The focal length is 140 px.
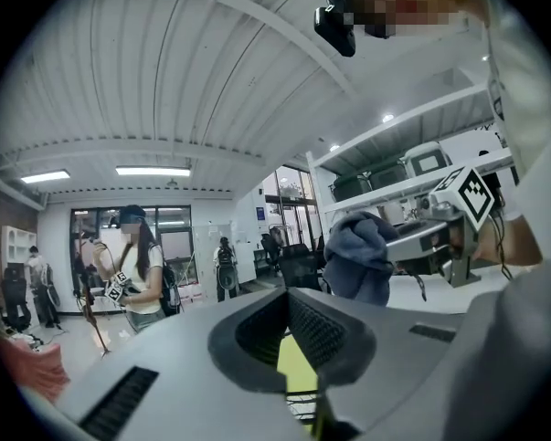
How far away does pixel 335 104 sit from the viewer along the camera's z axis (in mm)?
1410

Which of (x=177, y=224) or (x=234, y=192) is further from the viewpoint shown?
(x=234, y=192)

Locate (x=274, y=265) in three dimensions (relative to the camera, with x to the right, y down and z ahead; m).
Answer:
(-0.031, 1.250, 3.742)

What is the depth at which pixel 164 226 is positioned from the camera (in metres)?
3.178

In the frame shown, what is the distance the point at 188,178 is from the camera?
2909 millimetres

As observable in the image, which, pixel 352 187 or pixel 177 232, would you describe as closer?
pixel 352 187

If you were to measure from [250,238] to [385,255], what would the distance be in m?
4.340

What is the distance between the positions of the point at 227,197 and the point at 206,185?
769mm

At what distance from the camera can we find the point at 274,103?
1.478m

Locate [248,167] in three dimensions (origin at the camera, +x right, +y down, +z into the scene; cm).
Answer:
(-62.8, -120.4, 300.6)

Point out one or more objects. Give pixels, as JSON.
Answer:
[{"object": "cloth", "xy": [361, 259]}]

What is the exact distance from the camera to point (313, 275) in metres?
1.698

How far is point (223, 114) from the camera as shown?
1.518 m

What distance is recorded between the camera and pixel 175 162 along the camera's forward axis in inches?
87.45

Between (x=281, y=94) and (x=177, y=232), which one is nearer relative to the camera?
(x=281, y=94)

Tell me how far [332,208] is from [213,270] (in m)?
3.115

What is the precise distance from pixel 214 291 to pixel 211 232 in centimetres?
145.5

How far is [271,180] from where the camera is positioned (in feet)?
18.965
